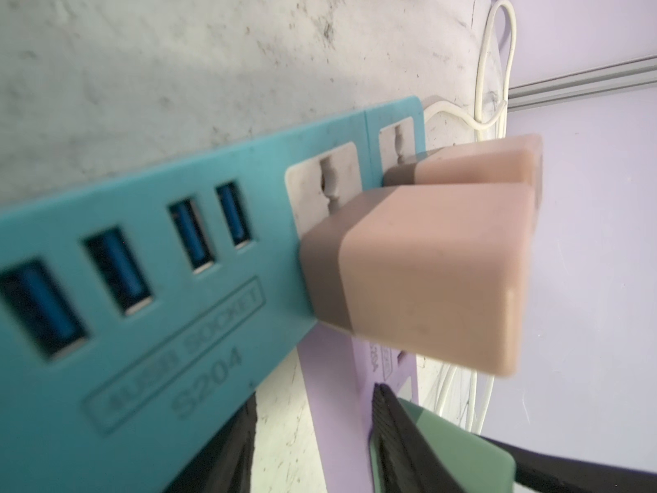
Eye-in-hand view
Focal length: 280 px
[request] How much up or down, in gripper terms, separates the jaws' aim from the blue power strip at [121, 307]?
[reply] Move 59 mm up.
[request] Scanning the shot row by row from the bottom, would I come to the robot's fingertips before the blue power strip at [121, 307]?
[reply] Yes.
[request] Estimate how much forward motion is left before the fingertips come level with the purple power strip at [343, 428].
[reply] About 10 mm, forward only.
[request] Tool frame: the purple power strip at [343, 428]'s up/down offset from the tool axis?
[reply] It's 30 mm down.
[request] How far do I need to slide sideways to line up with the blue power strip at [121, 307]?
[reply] 31 mm to the left, approximately.
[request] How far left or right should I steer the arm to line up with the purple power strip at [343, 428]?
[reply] It comes to 11 mm to the right.
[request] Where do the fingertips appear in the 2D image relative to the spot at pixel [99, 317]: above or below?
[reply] In the 2D image, the fingertips are below the spot at pixel [99, 317].
